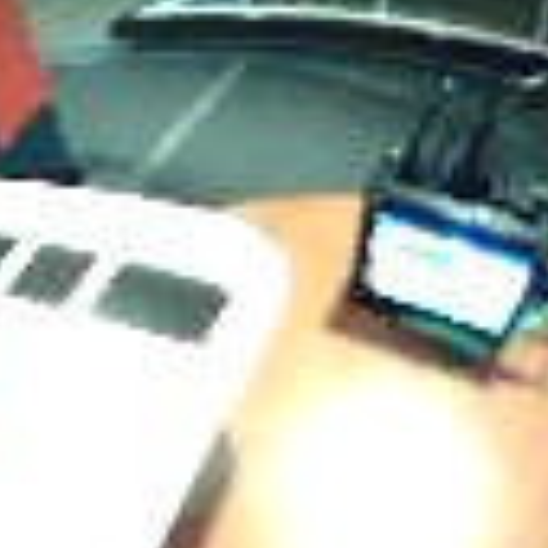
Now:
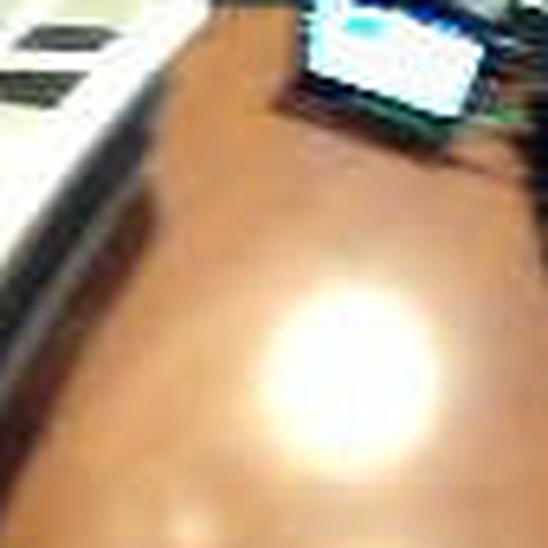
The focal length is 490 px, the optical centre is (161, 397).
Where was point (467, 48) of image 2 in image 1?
[522, 273]
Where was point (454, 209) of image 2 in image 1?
[506, 428]
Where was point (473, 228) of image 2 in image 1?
[524, 447]
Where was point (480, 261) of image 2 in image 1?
[538, 486]
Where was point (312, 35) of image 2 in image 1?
[372, 258]
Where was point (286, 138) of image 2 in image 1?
[343, 359]
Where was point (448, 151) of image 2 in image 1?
[499, 365]
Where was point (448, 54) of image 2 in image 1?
[505, 281]
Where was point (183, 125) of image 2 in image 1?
hidden
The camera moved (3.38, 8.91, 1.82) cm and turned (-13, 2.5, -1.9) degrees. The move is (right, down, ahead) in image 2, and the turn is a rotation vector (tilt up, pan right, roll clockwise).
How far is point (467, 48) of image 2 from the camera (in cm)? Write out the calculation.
Match in image 1: (522, 273)
Lens distortion: too large to triangulate
Depth by eye ≈ 22.0 cm
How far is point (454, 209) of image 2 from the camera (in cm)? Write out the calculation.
Match in image 1: (506, 428)
Lens distortion: too large to triangulate
Depth by eye ≈ 27.4 cm
